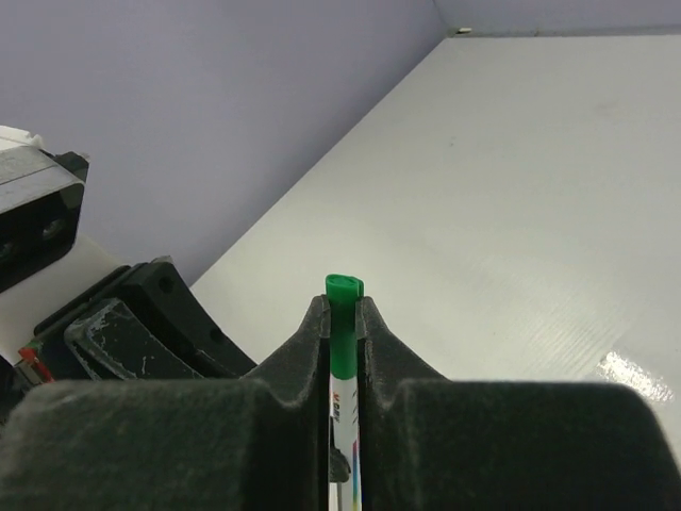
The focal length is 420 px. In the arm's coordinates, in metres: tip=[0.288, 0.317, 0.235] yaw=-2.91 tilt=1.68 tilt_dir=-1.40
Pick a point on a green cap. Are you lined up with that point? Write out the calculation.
Green cap: pixel (344, 290)
Spot straight below the gripper: (344, 305)
Offset right in the image ≈ 0.004 m
Offset up in the image ≈ -0.001 m
Image right, in the arm's axes = (cos(yaw), sin(yaw)) = (cos(-2.91), sin(-2.91)) = (-0.973, -0.230)
Image up, in the arm's axes = (-sin(yaw), cos(yaw)) = (0.230, -0.973)
Move = offset right × image right + offset up × image up = 0.004 × (-0.973, -0.230) + (-0.001) × (0.230, -0.973) = (-0.004, 0.000) m
Goal = tip + move = (0.288, 0.317) + (-0.004, 0.000) = (0.284, 0.317) m
Distance to move = √((-0.004)² + 0.000²) = 0.004 m
Lined up (within 0.02 m)? 0.004 < 0.02, so yes
